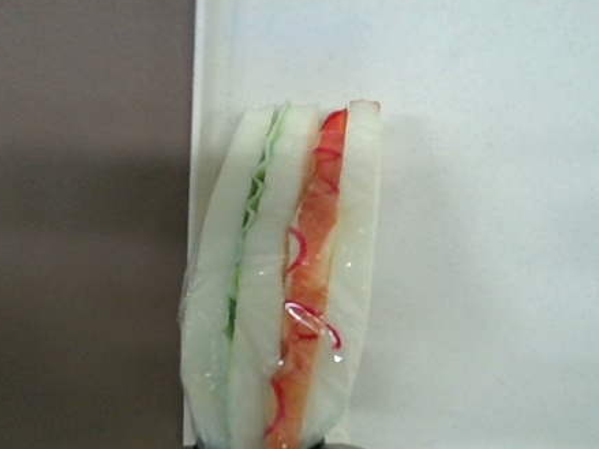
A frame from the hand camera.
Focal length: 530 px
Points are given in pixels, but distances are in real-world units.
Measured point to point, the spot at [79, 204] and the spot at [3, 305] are 6.2 centimeters apart.
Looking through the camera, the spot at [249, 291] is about 13.9 centimeters away.
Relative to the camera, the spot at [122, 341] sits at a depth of 24.2 centimeters.
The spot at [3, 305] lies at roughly 24.3 centimeters from the camera.
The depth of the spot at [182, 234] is 22.8 centimeters.
